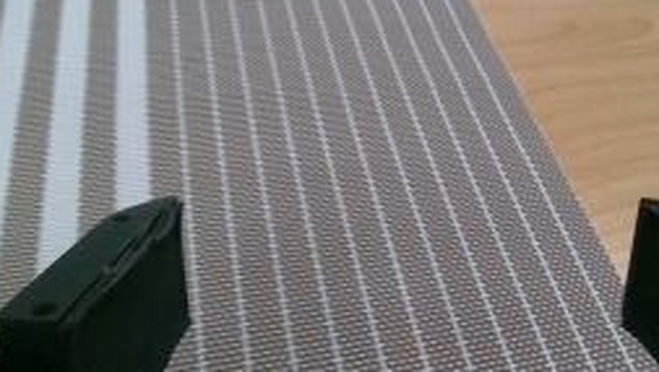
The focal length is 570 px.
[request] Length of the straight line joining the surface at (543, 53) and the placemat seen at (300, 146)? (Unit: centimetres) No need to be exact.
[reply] 13 centimetres
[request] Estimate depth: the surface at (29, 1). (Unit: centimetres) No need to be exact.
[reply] 25 centimetres
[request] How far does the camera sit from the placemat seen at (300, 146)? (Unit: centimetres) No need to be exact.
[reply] 21 centimetres
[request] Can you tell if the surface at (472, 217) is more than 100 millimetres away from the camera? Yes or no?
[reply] Yes
